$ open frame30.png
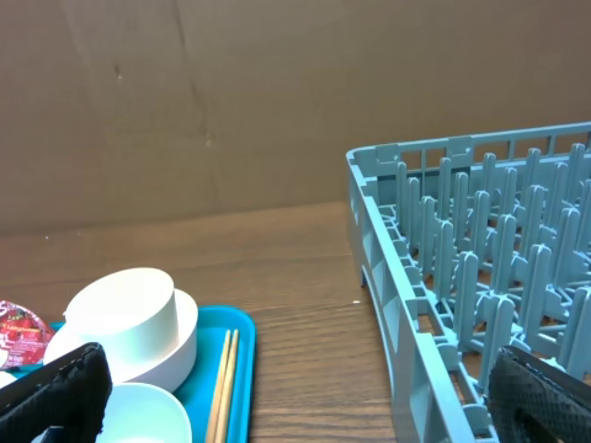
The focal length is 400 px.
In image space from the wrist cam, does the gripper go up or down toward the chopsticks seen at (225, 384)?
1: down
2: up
1

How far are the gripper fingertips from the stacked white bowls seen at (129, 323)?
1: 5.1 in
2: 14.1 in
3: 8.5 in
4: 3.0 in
3

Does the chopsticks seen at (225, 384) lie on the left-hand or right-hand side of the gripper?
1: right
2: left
2

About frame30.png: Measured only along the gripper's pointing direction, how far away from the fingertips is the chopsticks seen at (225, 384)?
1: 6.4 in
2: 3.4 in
1

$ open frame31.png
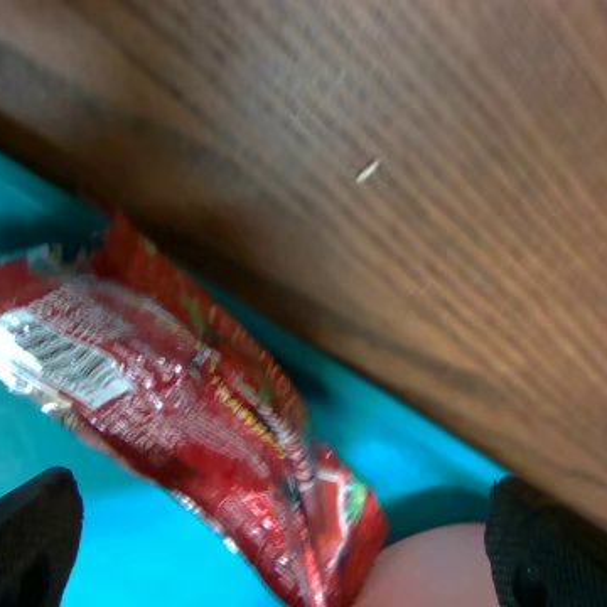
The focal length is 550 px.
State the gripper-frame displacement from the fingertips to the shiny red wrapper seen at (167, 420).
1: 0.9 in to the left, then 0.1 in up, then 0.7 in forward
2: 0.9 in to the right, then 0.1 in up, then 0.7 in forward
1

